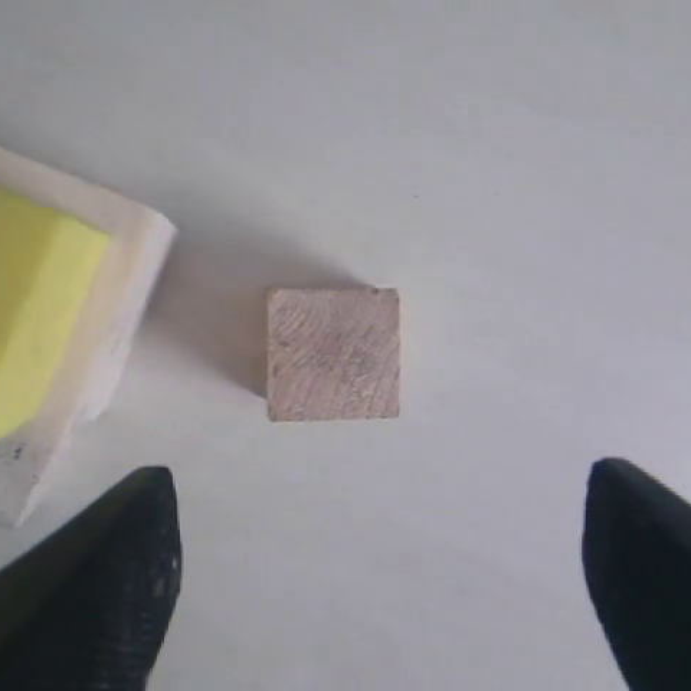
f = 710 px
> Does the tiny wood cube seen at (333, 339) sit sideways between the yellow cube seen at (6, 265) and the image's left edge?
No
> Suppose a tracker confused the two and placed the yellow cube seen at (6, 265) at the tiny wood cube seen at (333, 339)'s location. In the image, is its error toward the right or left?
Right
